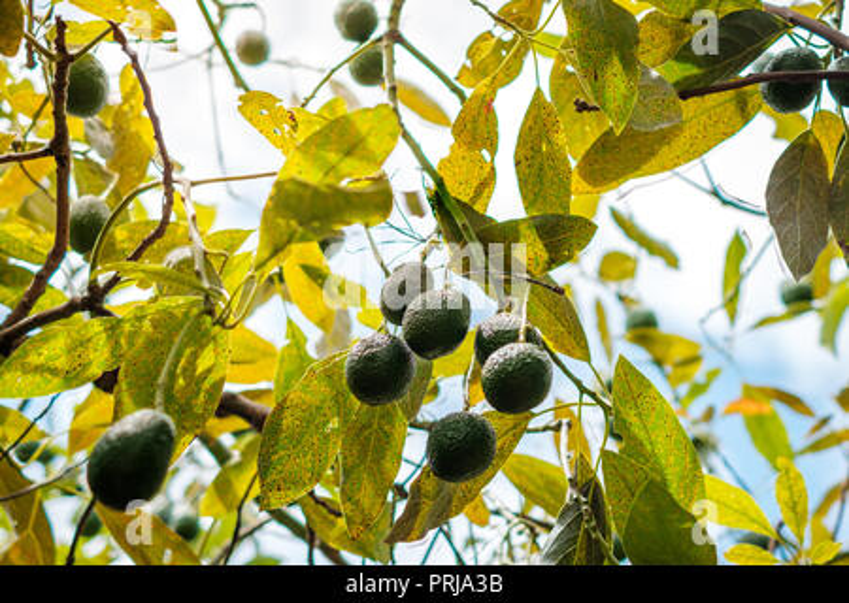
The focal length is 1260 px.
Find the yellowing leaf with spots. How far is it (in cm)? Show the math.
Location: (304, 432)
Opposite edges: (268, 507), (342, 353)
Size in the image = √((342 − 268)² + (507 − 353)²) = 171 px
True size ≈ 14.5 cm
Distance = focal length × true size ÷ size in the image = 1260 × 14.5 ÷ 171 = 106.8 cm
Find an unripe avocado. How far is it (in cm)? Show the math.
Location: (131, 458)
Opposite edges: (100, 502), (163, 413)
Size in the image = √((163 − 100)² + (502 − 413)²) = 109 px
True size ≈ 7.5 cm
Distance = focal length × true size ÷ size in the image = 1260 × 7.5 ÷ 109 = 86.7 cm
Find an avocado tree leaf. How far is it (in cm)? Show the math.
Location: (665, 142)
Opposite edges: (572, 181), (759, 100)
Size in the image = √((759 − 572)² + (181 − 100)²) = 204 px
True size ≈ 18.9 cm
Distance = focal length × true size ÷ size in the image = 1260 × 18.9 ÷ 204 = 116.7 cm
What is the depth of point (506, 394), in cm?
97.2
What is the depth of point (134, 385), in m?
1.03
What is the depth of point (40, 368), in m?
1.07
